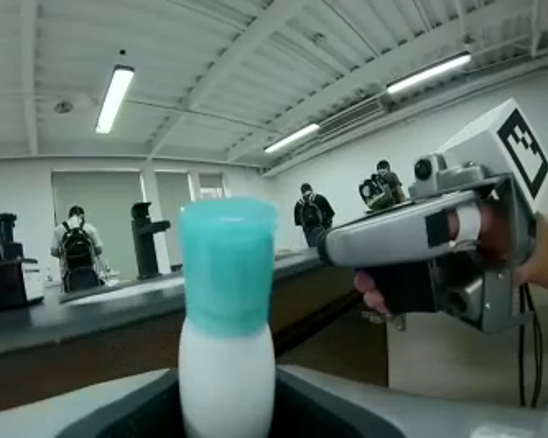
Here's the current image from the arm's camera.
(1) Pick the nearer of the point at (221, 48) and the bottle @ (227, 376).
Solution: The bottle @ (227, 376).
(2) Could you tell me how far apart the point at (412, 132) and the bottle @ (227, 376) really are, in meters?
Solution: About 5.19 metres.
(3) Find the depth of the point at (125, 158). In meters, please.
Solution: About 4.02 metres.
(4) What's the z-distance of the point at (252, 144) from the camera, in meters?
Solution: About 4.82 metres.
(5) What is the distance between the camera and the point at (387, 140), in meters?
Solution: About 4.62 metres.
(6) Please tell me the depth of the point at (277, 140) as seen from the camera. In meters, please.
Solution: About 4.72 metres.
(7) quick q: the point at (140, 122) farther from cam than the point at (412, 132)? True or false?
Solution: False.
